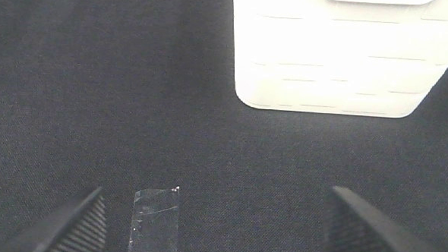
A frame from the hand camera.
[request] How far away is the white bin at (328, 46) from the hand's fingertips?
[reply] ~10.4 inches.
